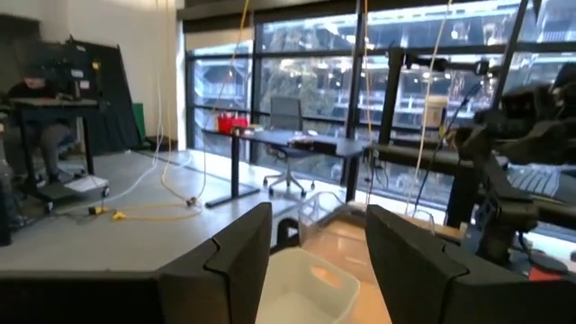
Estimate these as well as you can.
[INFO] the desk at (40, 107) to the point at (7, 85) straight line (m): 0.28
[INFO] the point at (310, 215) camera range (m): 0.69
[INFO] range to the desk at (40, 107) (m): 2.58
